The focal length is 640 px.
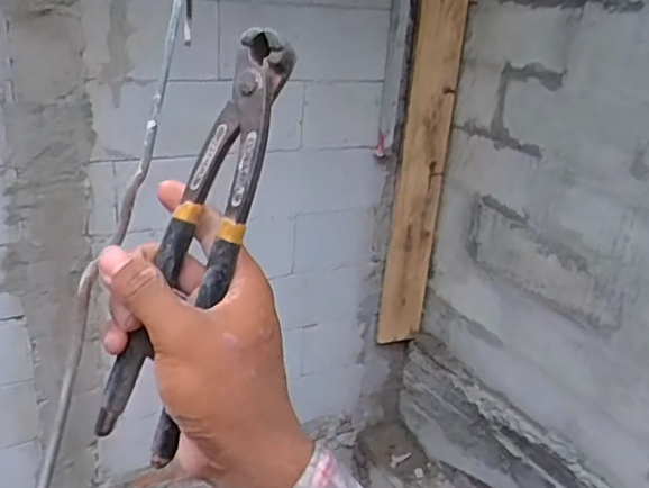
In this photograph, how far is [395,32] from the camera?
2196mm

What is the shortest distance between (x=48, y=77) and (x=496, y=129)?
1478 mm

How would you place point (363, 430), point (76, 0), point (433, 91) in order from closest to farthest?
point (76, 0) → point (433, 91) → point (363, 430)

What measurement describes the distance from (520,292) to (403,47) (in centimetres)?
93.3

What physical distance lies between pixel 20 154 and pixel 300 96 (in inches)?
32.99

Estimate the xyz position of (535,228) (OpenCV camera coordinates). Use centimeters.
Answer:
(68.0, -4.9, 207.2)

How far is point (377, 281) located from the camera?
8.229 feet

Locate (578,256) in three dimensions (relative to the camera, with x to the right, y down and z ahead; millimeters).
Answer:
(750, 38, 1892)

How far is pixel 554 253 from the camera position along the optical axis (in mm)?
1998

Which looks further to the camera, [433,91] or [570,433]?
[433,91]

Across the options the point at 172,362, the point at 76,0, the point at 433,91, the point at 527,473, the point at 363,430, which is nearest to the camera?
the point at 172,362

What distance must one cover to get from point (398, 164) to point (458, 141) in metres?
0.268

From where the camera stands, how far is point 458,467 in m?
2.377

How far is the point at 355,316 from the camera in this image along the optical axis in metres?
2.492

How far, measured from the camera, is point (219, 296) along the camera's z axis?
0.312 metres

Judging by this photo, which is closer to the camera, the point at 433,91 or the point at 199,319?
the point at 199,319

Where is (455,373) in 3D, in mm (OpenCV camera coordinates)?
(497, 493, 2441)

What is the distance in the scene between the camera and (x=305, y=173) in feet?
7.156

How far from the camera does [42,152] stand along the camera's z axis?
5.541ft

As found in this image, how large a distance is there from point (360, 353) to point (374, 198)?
2.111ft

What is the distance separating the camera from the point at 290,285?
2.298m

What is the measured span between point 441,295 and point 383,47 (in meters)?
0.975
